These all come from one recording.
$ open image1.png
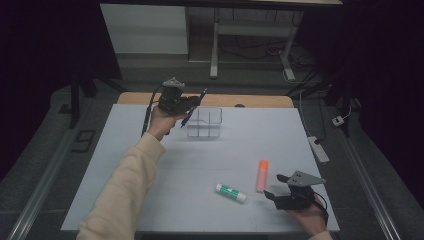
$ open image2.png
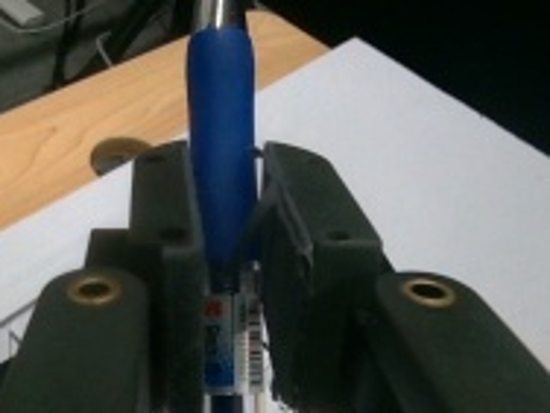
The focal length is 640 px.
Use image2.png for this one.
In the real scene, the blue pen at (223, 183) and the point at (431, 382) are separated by 4 cm, point to point.
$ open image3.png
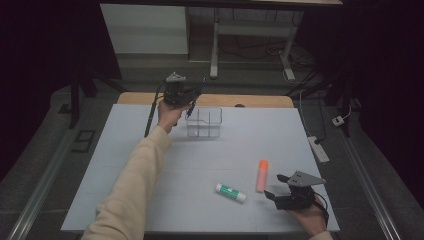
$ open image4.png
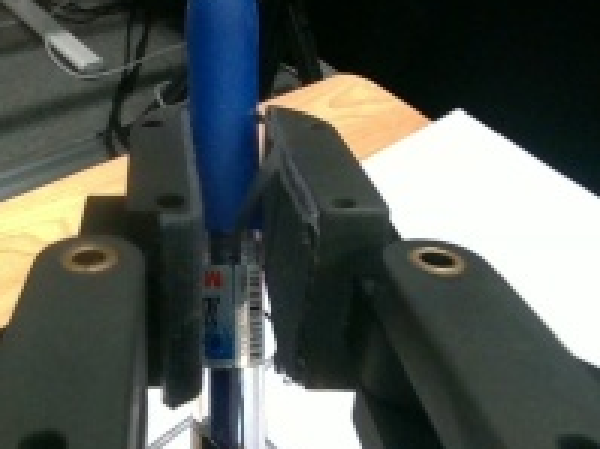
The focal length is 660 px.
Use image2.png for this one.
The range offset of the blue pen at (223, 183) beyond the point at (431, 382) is 3 cm.
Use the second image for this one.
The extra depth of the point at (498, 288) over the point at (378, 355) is 32 cm.
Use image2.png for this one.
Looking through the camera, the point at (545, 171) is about 50 cm away.
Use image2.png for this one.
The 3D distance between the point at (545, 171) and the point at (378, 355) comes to 47 cm.
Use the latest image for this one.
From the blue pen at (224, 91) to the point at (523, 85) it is 110 cm.
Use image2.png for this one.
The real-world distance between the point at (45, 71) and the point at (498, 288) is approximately 132 cm.
